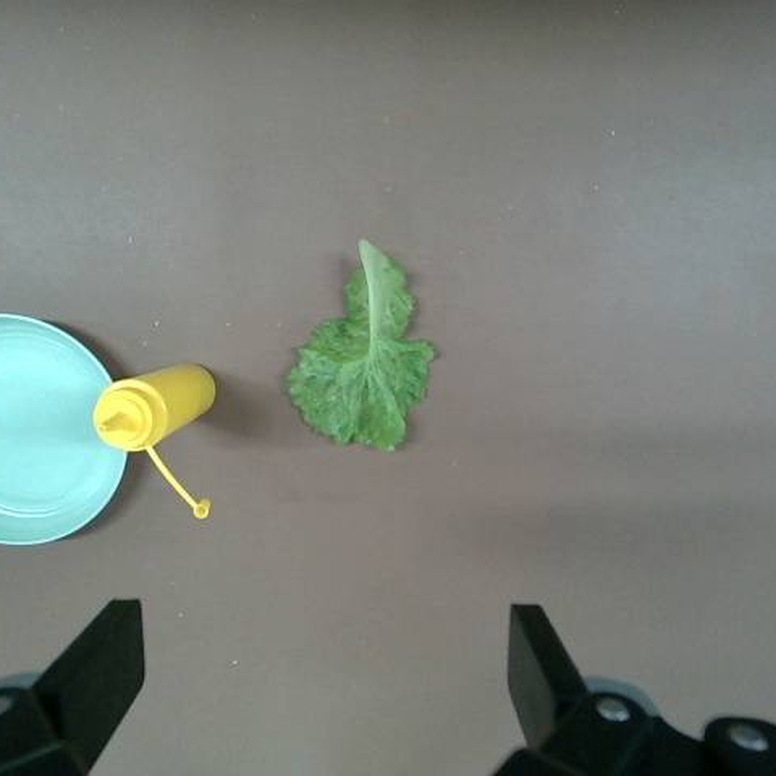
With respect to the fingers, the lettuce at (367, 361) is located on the right.
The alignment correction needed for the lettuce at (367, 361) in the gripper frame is 1.0cm right and 4.2cm up.
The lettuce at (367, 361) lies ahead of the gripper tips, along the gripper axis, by 36.4cm.
